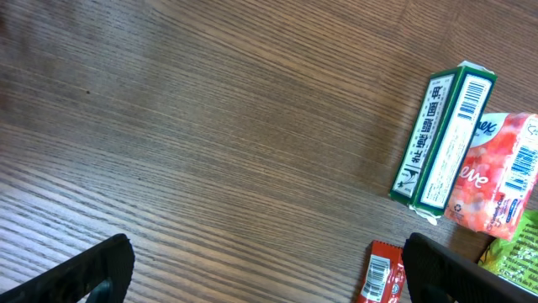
Which way should the gripper move sideways to bump into the red sachet at (x=385, y=274), right or left, from the camera's view?
=> Right.
Suppose the photo fades out column by column, beginning on the right. Is the green box at (x=460, y=87) gone before the middle of the picture?
=> Yes.
If the green box at (x=460, y=87) were dragged vertically to the bottom of the photo, would the bottom-right quarter contain it?
=> Yes.
With col = 1 - int(2 * x / width), which index would the red sachet at (x=385, y=274) get, column 0 or column 1?
=> Column 0.
